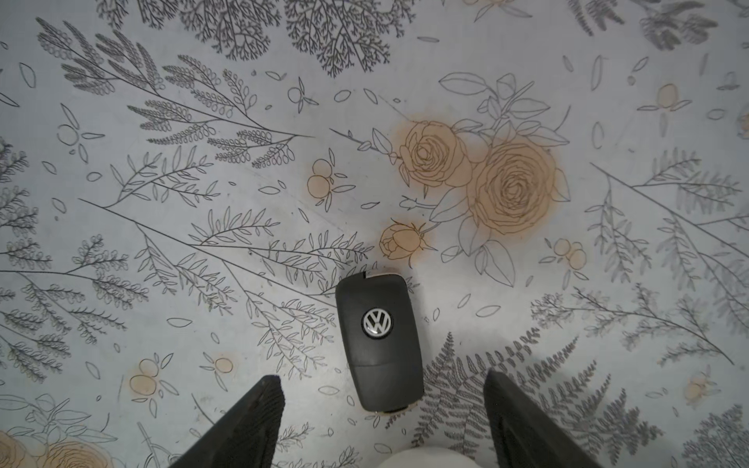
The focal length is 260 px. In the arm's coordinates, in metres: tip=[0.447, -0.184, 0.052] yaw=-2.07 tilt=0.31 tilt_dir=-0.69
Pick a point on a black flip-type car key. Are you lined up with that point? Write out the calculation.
Black flip-type car key: at (375, 312)
Where the gripper would land: (376, 350)
Gap right in the picture ≈ 0.000 m
Gap up in the picture ≈ 0.016 m
Picture right, in the arm's axes = (cos(yaw), sin(yaw)) = (cos(-2.07), sin(-2.07)) = (-0.479, -0.878)
Picture up, in the arm's axes = (-sin(yaw), cos(yaw)) = (0.878, -0.479)
Move = gap right × picture right + gap up × picture up = 0.000 × (-0.479, -0.878) + 0.016 × (0.878, -0.479) = (0.014, -0.008) m
New position = tip + move = (0.447, -0.184) + (0.014, -0.008) = (0.461, -0.192) m
Distance to move = √(0.014² + (-0.008)²) = 0.016 m
Lined up (within 0.02 m)? 0.016 < 0.02, so yes
